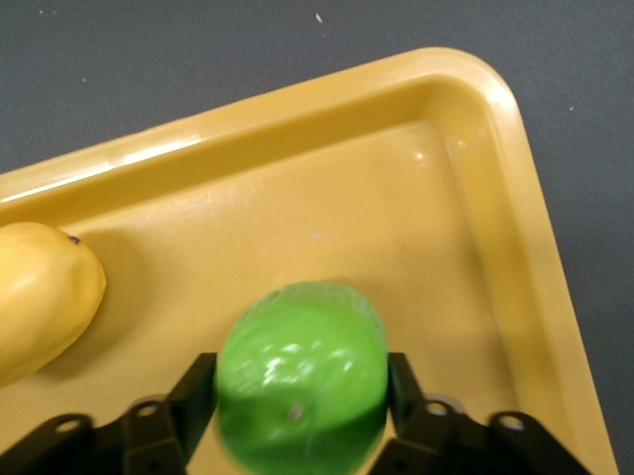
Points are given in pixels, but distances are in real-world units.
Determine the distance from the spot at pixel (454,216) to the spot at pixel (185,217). 13.6 centimeters
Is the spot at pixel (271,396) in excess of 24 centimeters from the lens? Nope
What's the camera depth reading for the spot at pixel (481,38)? 19.2 centimeters
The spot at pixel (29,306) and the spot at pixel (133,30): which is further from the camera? The spot at pixel (133,30)
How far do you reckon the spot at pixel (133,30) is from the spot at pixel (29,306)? 14.0 centimeters
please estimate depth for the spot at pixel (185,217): 19.4 centimeters
